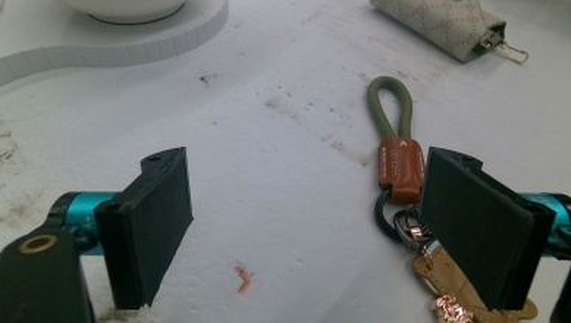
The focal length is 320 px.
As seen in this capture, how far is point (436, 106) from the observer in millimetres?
219

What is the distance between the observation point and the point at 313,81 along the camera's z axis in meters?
0.224

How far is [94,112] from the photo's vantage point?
7.24 inches

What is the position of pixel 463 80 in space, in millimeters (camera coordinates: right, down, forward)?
(135, -62, 244)

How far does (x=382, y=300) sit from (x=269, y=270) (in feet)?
0.158

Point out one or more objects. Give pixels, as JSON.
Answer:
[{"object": "keyring", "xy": [399, 207]}]

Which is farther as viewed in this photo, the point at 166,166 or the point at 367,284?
the point at 367,284

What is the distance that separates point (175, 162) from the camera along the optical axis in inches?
3.55

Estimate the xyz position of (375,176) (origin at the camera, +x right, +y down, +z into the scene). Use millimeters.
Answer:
(48, 8, 174)

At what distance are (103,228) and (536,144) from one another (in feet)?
0.798

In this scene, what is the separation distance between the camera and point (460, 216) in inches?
3.40

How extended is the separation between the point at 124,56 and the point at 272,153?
0.125 metres

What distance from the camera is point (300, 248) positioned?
0.143 meters

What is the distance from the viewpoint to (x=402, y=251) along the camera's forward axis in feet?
0.483

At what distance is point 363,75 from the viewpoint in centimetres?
23.4

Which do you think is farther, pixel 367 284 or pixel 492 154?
pixel 492 154

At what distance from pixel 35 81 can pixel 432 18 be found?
291 mm
